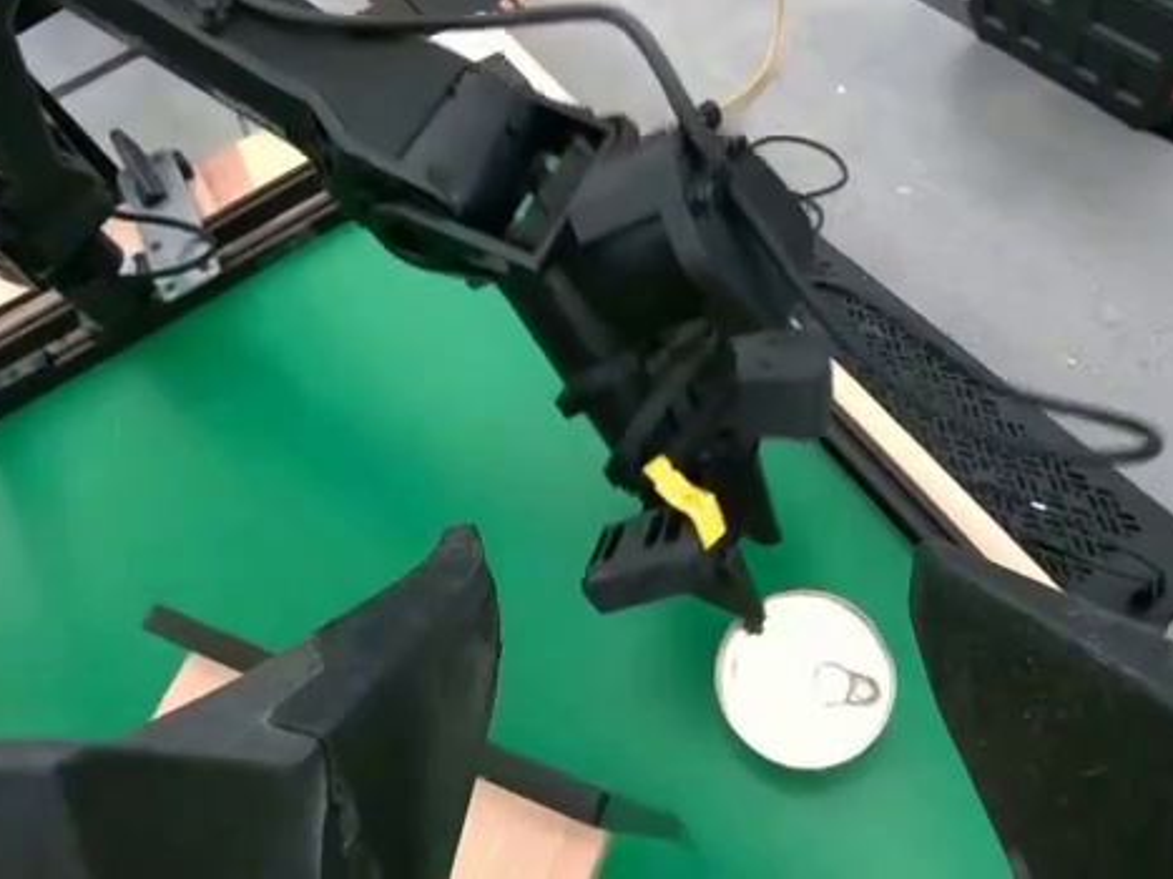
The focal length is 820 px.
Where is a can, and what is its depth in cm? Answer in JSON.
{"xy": [810, 691], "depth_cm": 39.1}
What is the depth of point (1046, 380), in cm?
138.9
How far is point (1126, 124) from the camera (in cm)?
163.6
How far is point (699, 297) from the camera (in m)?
0.30
